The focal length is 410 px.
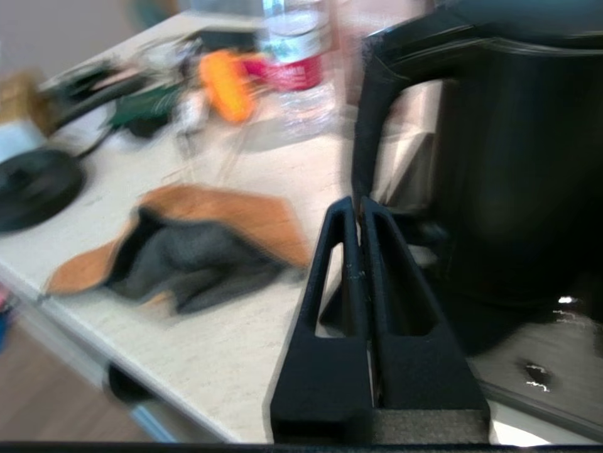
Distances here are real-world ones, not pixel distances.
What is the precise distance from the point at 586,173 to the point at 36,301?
424 millimetres

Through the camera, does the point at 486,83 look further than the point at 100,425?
No

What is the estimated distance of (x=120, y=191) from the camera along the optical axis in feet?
1.50

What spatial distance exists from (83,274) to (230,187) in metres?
0.16

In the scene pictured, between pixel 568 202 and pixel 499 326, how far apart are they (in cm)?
9.9

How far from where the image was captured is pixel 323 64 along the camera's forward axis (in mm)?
429

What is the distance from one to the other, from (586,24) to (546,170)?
70 mm

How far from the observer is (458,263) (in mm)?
278

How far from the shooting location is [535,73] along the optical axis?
0.594ft

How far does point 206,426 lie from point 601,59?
0.30m

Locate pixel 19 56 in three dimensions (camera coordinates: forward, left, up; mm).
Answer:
(1615, 1078, 650)

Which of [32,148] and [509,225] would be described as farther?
[32,148]

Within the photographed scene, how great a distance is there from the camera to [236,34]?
2.384 feet

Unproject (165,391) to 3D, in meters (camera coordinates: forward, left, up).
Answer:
(0.287, 0.095, -0.115)

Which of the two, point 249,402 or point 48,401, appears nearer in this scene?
point 249,402

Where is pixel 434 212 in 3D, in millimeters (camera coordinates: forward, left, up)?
(270, -90, 10)

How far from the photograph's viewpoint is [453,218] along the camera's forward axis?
0.26 metres

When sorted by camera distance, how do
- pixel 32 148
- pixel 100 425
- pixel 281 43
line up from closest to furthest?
1. pixel 281 43
2. pixel 32 148
3. pixel 100 425

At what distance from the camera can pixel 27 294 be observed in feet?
1.22

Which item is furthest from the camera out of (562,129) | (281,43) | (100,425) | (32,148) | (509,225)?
(100,425)

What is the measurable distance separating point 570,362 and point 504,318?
0.155 feet

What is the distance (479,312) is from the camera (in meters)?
0.28

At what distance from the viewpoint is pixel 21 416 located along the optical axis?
1265 mm
